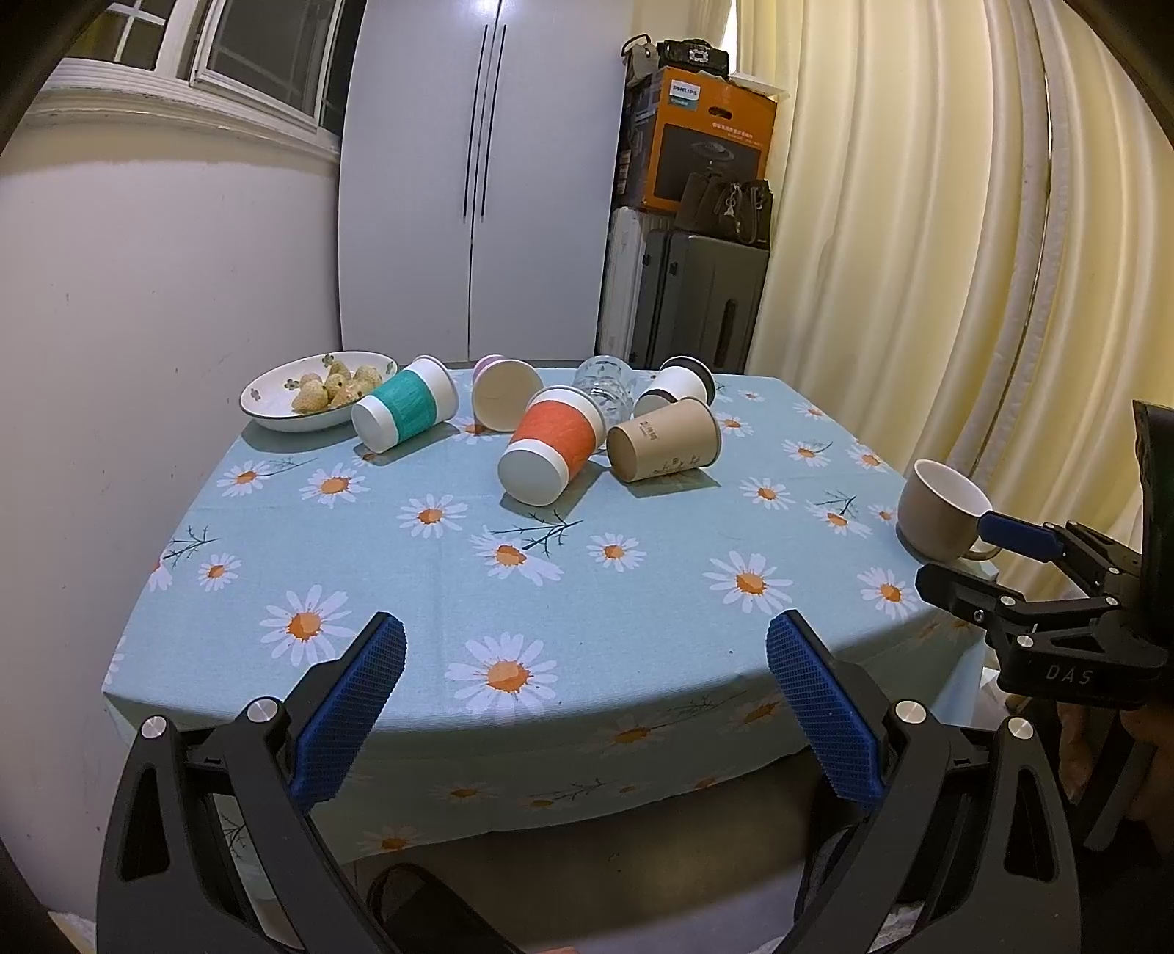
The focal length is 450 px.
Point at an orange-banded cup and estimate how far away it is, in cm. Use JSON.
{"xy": [560, 432], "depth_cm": 35.6}
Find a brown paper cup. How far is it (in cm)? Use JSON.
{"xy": [670, 439], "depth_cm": 38.8}
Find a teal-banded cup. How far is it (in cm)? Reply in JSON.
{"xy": [417, 398], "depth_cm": 40.3}
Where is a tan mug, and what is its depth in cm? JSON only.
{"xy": [939, 508], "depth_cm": 32.1}
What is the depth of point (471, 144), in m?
1.206
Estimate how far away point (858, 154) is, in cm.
80.3
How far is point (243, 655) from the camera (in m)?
0.205
